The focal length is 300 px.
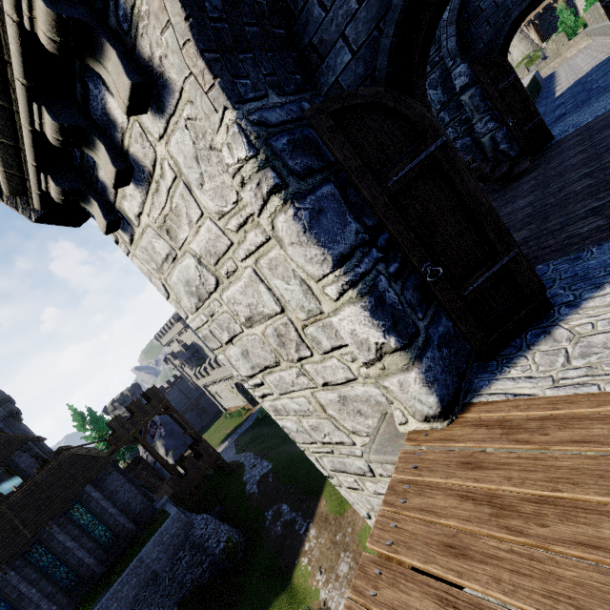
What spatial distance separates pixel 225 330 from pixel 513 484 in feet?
11.0

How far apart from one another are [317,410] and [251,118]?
10.9ft

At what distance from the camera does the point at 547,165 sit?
6.19m

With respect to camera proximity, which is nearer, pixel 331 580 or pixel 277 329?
pixel 277 329

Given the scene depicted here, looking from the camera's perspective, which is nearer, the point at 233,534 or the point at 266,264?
the point at 266,264

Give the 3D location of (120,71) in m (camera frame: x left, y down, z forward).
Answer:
(1.38, -1.75, 2.29)

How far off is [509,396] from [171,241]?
3.67 metres

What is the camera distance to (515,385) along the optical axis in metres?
2.36

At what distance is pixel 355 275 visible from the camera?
2.30m

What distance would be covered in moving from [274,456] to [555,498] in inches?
1357

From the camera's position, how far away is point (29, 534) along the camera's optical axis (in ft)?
73.0

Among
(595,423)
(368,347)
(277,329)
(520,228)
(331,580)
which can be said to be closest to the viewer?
(595,423)

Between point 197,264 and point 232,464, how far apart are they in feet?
128

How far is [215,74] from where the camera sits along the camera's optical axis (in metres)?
2.04

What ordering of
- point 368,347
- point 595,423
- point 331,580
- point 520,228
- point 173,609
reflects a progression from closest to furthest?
point 595,423
point 368,347
point 520,228
point 331,580
point 173,609

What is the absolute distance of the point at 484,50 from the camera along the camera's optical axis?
7.27 m

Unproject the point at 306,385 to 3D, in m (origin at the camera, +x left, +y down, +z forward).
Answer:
(-0.02, 1.01, 3.81)

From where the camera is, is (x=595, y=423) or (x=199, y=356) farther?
(x=199, y=356)

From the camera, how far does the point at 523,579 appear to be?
1446 mm

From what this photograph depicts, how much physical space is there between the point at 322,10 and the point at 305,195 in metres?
1.60

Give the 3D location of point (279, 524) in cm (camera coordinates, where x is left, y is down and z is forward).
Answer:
(208, 1805, 2506)

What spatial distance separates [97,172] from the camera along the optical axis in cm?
360

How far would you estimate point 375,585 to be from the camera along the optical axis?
186 centimetres
